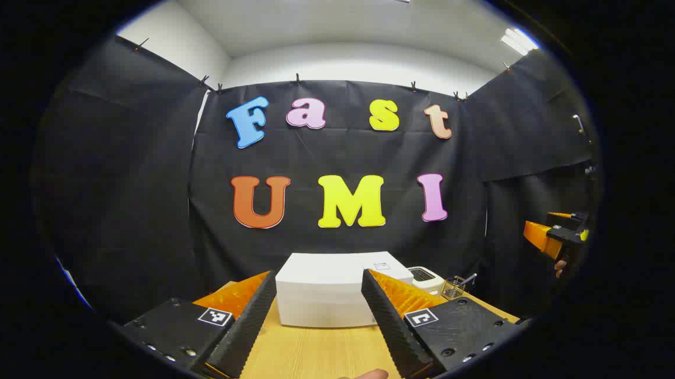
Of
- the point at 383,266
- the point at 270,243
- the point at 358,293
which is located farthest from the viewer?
the point at 270,243

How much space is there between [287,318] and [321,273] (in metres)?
0.206

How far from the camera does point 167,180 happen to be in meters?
0.612

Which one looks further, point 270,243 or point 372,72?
point 372,72

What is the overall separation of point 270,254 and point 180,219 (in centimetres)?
50.9

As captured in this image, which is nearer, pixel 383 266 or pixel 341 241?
pixel 383 266

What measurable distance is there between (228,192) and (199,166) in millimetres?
243

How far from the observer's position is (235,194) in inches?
32.46

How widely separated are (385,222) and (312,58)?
1.613 metres

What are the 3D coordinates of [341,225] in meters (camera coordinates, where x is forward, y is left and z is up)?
(0.877, -0.022, -0.195)

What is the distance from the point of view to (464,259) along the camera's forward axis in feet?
2.756

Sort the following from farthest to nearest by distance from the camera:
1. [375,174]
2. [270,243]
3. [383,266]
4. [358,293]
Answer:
[375,174] → [270,243] → [383,266] → [358,293]

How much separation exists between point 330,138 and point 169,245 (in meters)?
1.038

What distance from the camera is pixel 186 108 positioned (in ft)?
2.221

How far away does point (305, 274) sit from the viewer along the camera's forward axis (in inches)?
18.99

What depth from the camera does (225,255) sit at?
0.769m

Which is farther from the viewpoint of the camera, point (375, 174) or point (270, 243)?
point (375, 174)

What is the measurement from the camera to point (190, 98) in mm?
688

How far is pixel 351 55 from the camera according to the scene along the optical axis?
1.271 metres

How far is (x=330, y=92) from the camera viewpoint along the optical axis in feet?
3.228

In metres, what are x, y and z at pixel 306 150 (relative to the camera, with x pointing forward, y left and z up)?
(0.929, 0.159, 0.230)

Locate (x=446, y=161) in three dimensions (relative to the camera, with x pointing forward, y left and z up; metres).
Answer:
(0.926, -0.624, 0.177)

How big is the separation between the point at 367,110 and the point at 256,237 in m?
0.978
